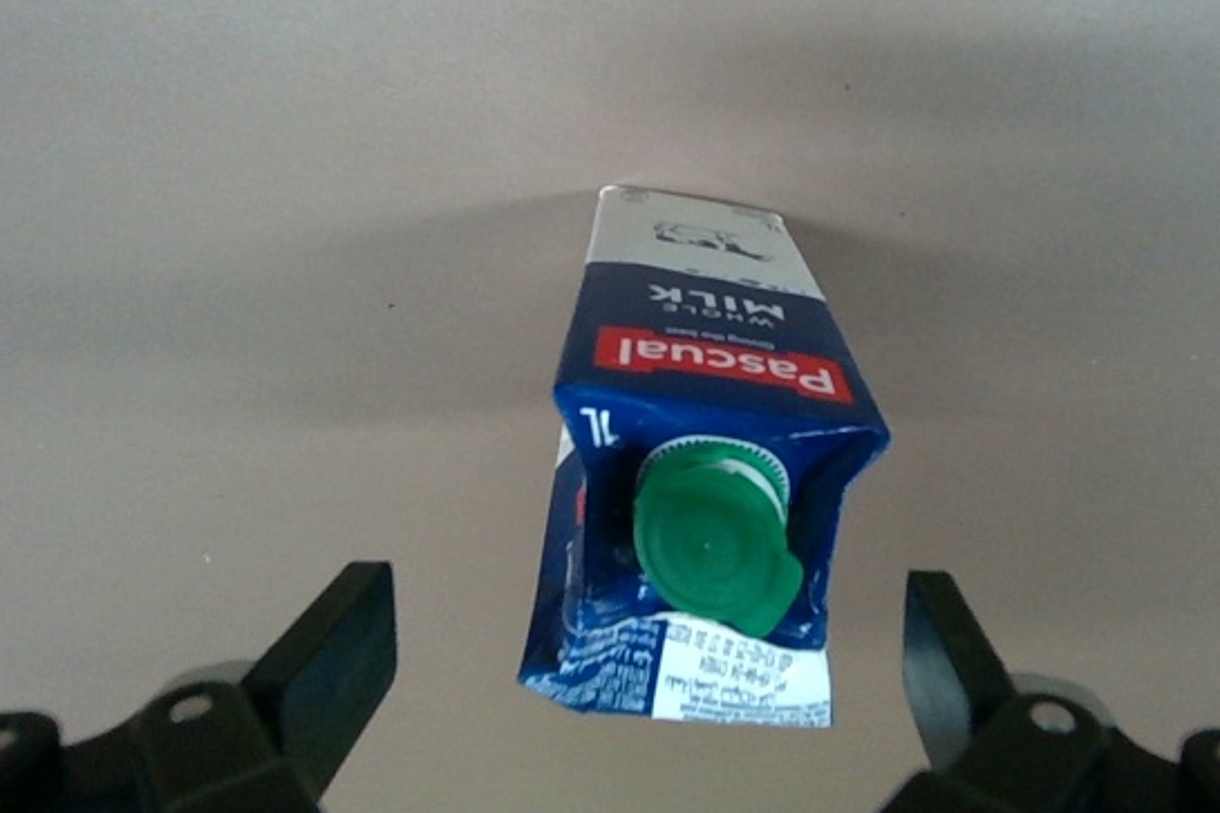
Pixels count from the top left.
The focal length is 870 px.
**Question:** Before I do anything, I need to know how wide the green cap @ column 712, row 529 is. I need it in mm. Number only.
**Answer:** 29

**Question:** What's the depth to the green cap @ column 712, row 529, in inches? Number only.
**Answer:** 6.5

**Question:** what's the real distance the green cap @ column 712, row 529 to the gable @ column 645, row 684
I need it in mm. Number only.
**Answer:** 41

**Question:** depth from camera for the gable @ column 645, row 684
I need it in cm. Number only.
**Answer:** 18.0

